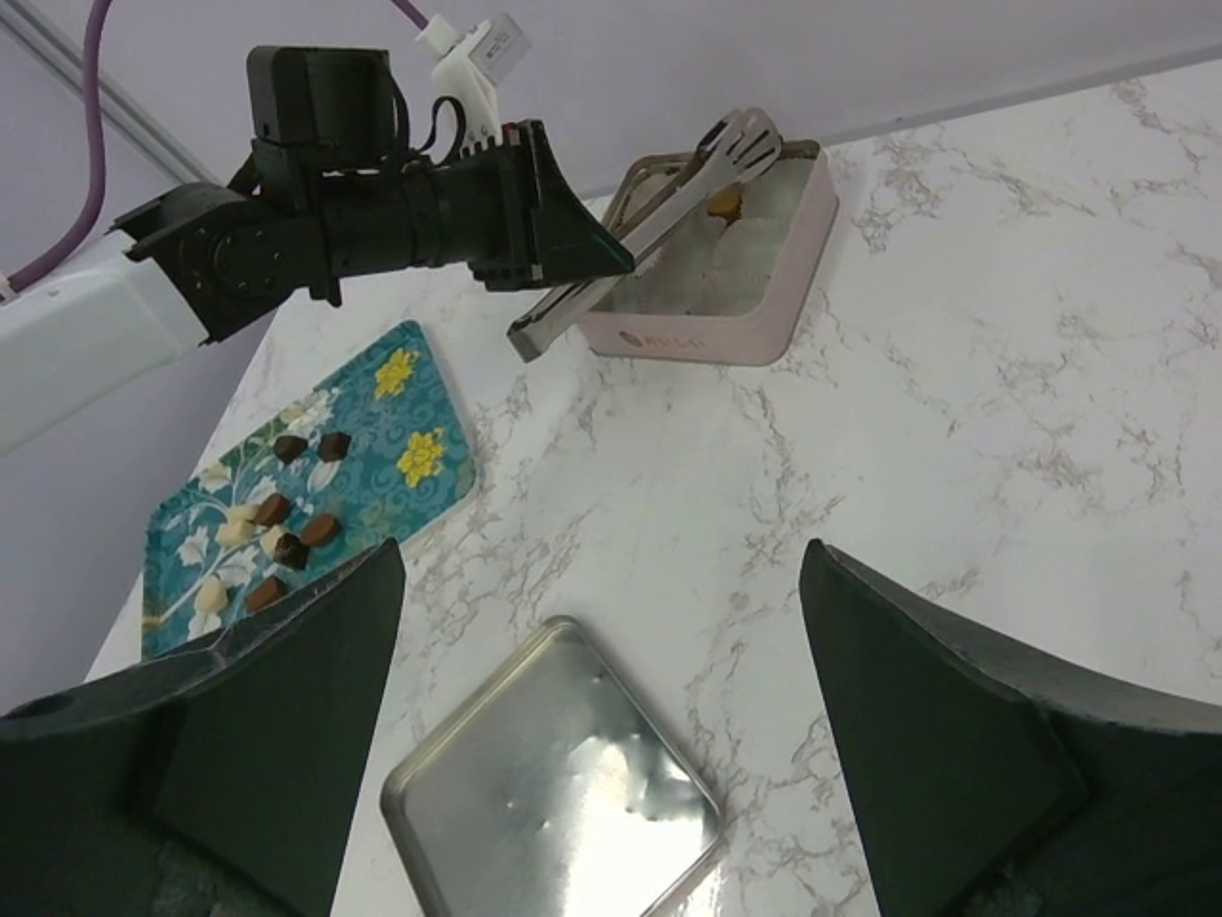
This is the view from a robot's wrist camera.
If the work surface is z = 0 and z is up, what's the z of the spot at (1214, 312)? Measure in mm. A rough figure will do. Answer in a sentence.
It's 0 millimetres up.
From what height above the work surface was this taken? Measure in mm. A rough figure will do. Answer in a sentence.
The camera is at 440 millimetres.
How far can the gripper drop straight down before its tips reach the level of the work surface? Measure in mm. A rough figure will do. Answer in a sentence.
The drop is 319 millimetres.
